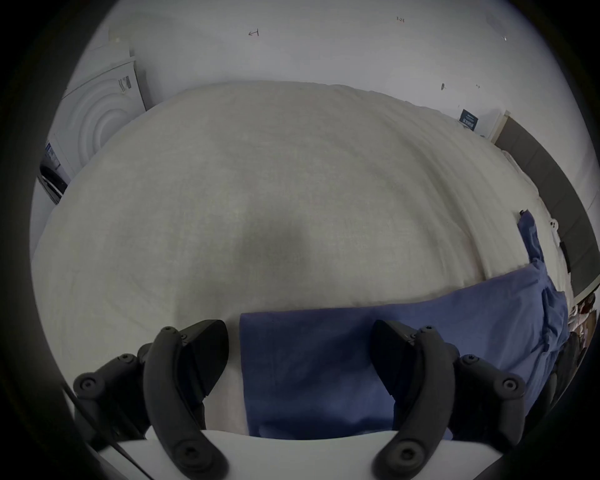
I want to know how far pixel x=430, y=360 is from the camera. Report lengths in inches. 1.7 inches
I want to know how far pixel x=349, y=201 is from the camera. Report lengths in inches. 5.8 inches
I want to know how far pixel x=245, y=258 is from the camera. Report lengths in inches. 4.6 inches
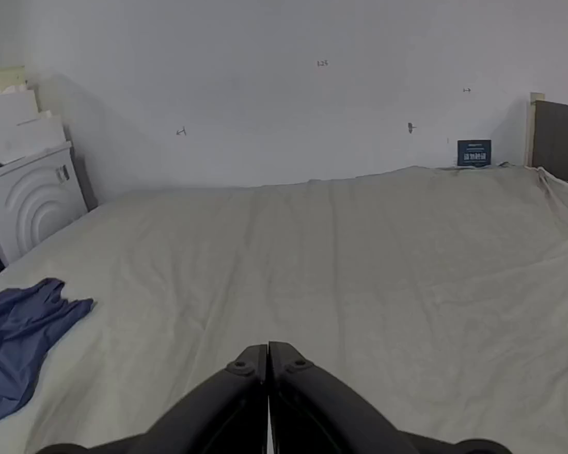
I want to know how far pixel x=367, y=90 is from the camera. Report lengths in inches. 41.6 inches
I want to know how far pixel x=254, y=2 is from the camera. Report lengths in inches. 37.0 inches
I want to know how far pixel x=121, y=75 is from the camera. Report lengths in inches. 43.7 inches
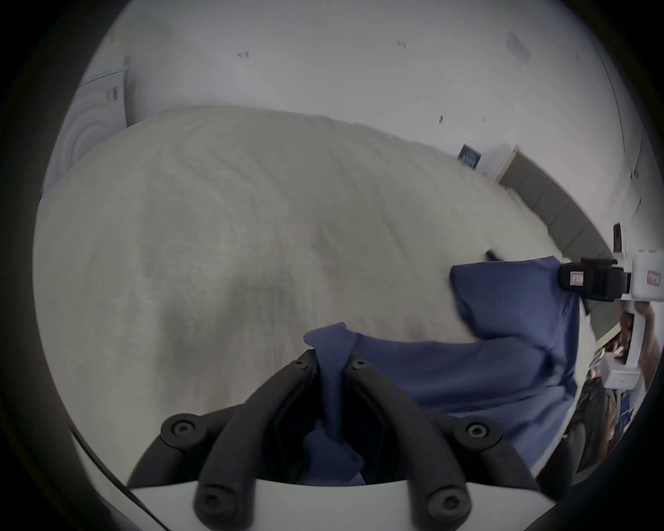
I want to know how far pixel x=343, y=197 is from the camera. Report lengths in inches. 9.0 inches
I want to know how far pixel x=499, y=193 is from the camera. Report lengths in inches. 27.9 inches
I want to know how far pixel x=291, y=117 is from the camera. Report lengths in inches. 18.8 inches
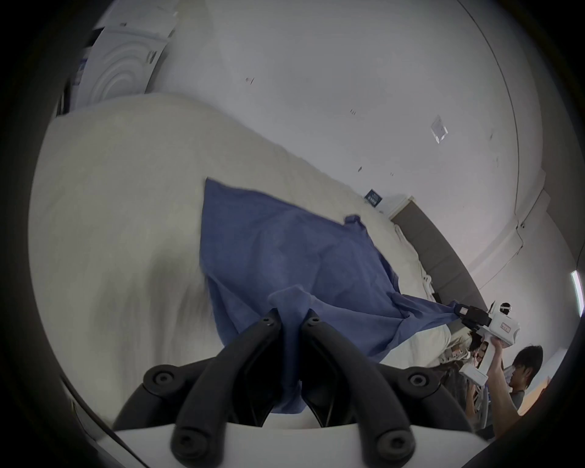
I want to know how far pixel x=427, y=235 is from the camera. Report lengths in inches. 42.5 inches
I want to know how far pixel x=380, y=220 is from the camera. Report lengths in inches. 43.6 inches
I want to know how far pixel x=340, y=286 is from the camera. Report lengths in inches. 13.1 inches
